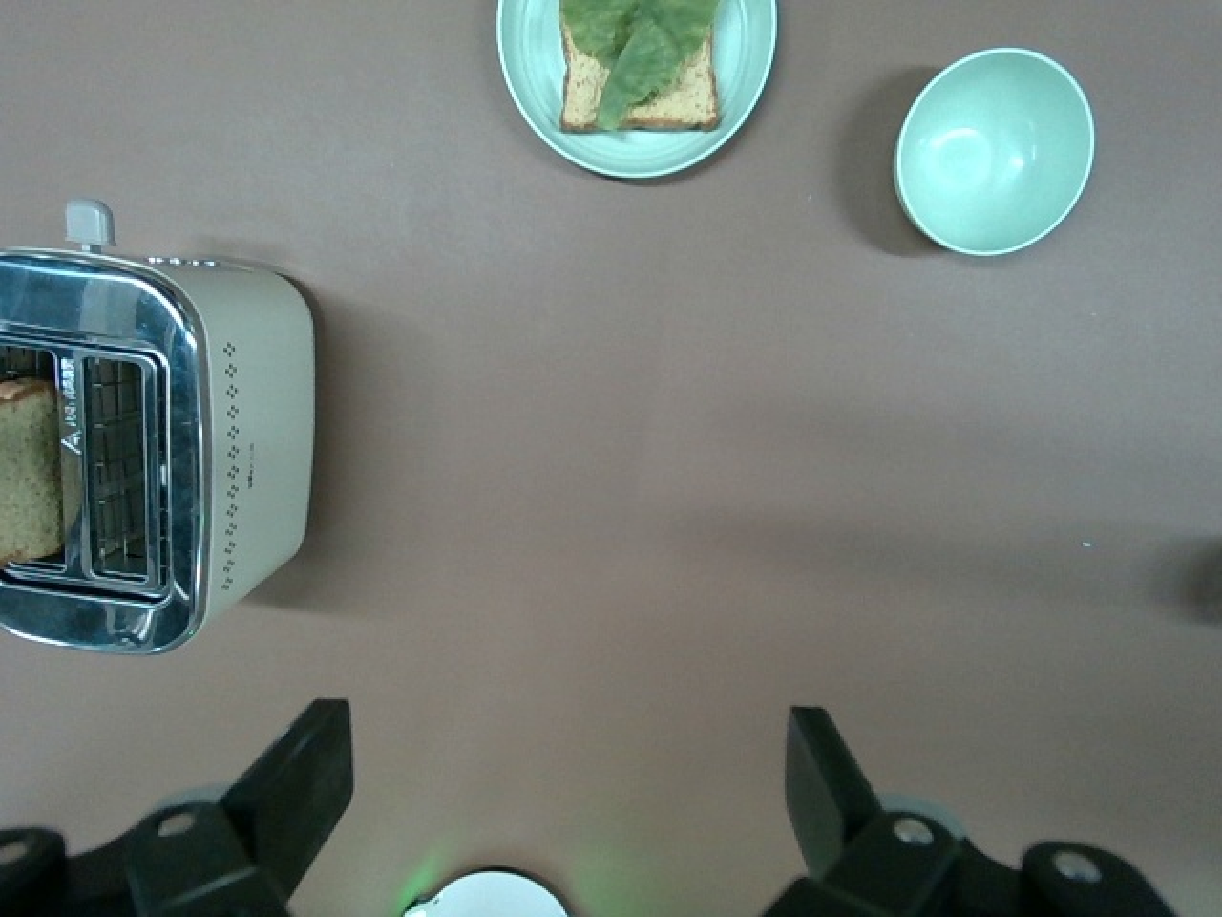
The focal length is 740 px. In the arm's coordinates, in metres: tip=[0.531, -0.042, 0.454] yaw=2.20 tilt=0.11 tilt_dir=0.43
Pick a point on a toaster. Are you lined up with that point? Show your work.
Toaster: at (144, 478)
Spot straight below the gripper: (616, 434)
Gap right in the picture ≈ -0.288 m
Gap up in the picture ≈ 0.004 m
Picture right, in the arm's axes = (cos(yaw), sin(yaw)) = (cos(2.20), sin(2.20)) = (-0.589, 0.808)
Picture up, in the arm's axes = (-sin(yaw), cos(yaw)) = (-0.808, -0.589)
Move = gap right · picture right + gap up · picture up = -0.288 · (-0.589, 0.808) + 0.004 · (-0.808, -0.589) = (0.166, -0.235) m
Goal = tip + move = (0.531, -0.042) + (0.166, -0.235) = (0.697, -0.277) m
Length of the move = √(0.166² + (-0.235)²) = 0.288 m
Lined up (within 0.02 m)? 0.288 ≥ 0.02, so no
